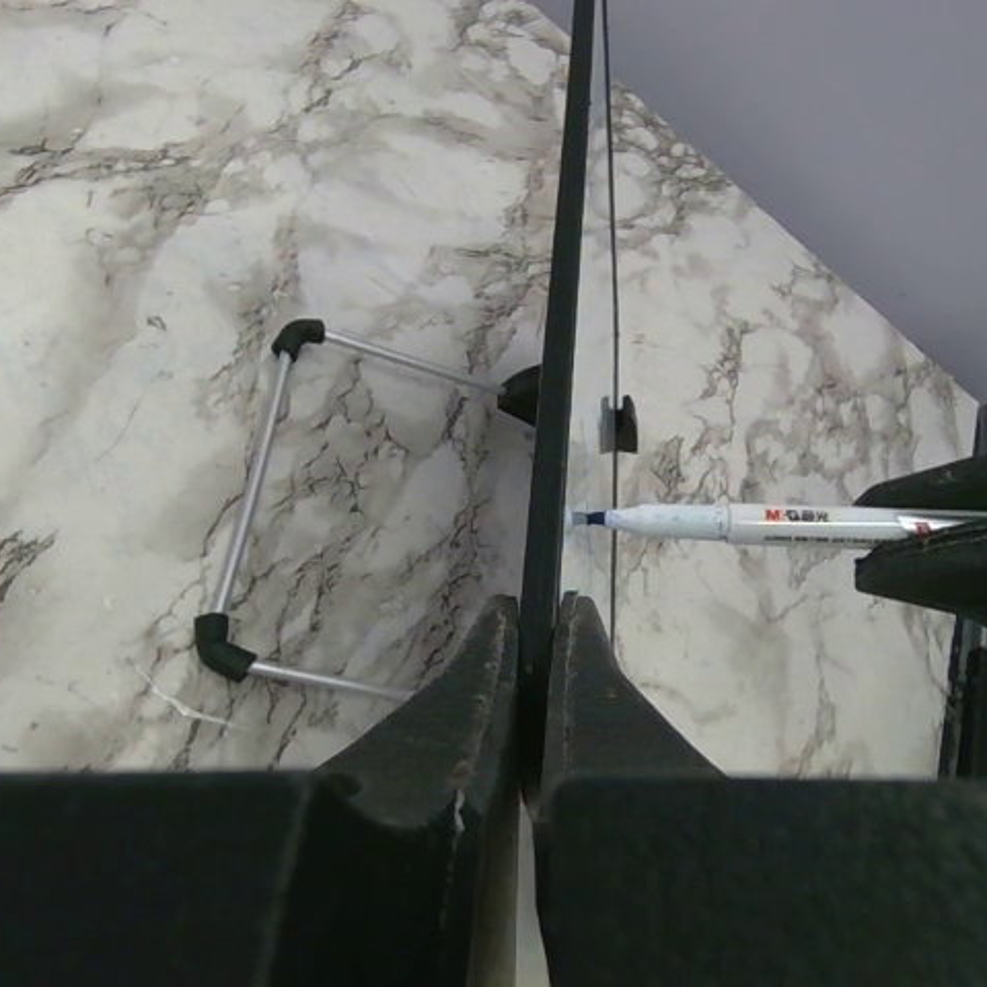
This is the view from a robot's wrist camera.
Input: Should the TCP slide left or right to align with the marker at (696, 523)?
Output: I'm going with right.
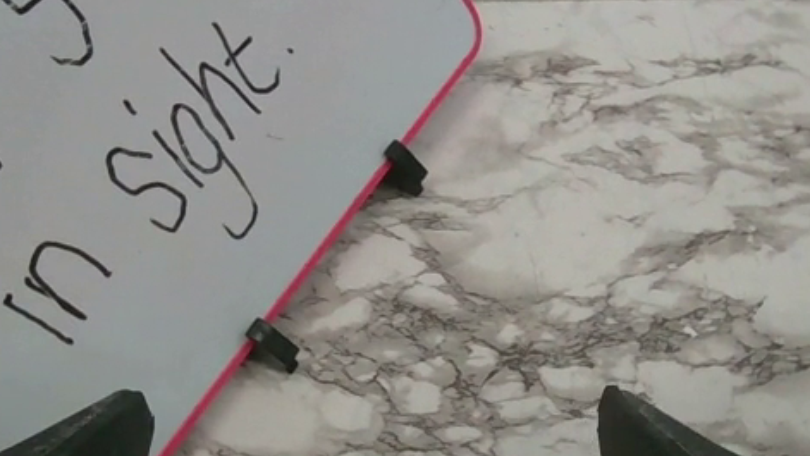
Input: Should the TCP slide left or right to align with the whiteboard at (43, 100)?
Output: I'm going with left.
